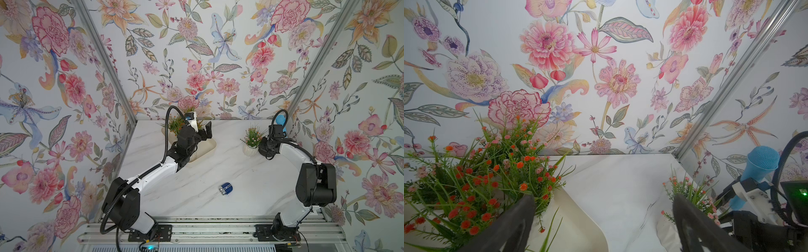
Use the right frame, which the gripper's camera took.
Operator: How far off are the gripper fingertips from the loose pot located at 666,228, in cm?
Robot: 39.2
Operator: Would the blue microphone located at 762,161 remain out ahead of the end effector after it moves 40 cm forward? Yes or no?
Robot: No
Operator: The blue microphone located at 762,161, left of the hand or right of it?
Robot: right
